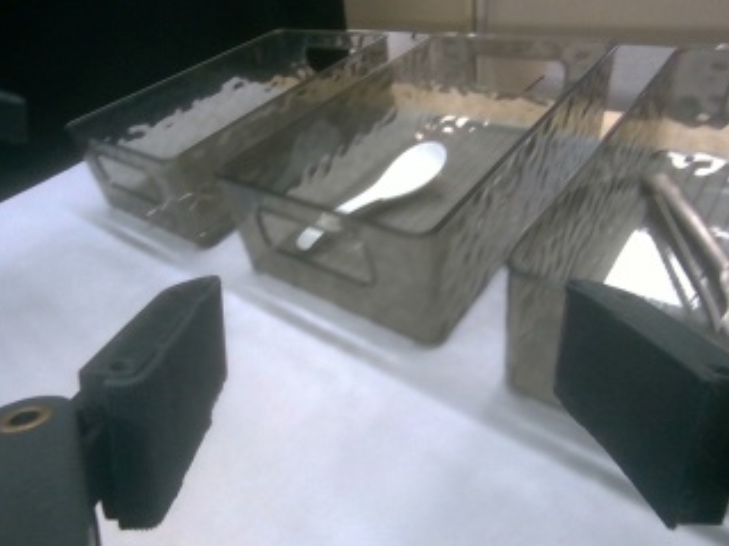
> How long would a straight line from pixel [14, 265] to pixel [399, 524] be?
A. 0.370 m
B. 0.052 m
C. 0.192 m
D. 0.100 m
A. 0.370 m
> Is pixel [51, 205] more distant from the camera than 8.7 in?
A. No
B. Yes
B. Yes
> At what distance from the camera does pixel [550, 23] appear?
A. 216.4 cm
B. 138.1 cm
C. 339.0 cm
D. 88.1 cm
B. 138.1 cm
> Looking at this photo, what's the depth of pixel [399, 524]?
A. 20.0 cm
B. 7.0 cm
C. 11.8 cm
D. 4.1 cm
A. 20.0 cm
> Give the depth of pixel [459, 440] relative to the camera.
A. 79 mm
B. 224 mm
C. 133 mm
B. 224 mm
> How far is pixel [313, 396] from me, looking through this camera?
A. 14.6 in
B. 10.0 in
B. 10.0 in
